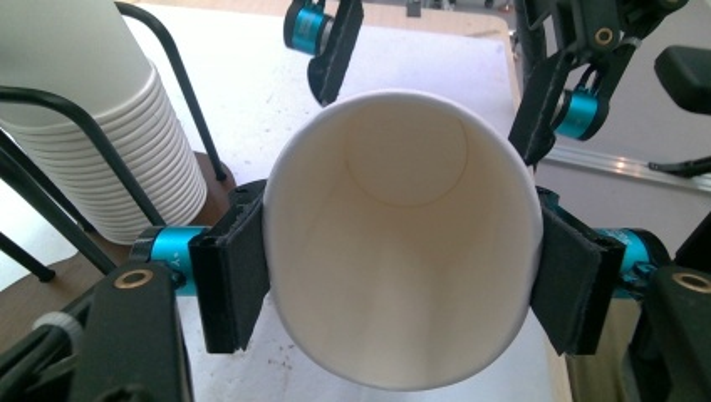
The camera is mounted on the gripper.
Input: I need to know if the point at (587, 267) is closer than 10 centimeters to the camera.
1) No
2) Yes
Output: 2
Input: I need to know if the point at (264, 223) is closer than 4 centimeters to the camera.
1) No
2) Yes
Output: 1
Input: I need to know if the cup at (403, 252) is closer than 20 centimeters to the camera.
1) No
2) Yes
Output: 2
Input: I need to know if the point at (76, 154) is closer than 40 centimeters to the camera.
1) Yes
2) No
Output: 1
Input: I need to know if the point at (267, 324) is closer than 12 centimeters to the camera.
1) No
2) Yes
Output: 1
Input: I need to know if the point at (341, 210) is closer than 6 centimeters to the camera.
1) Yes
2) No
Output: 2
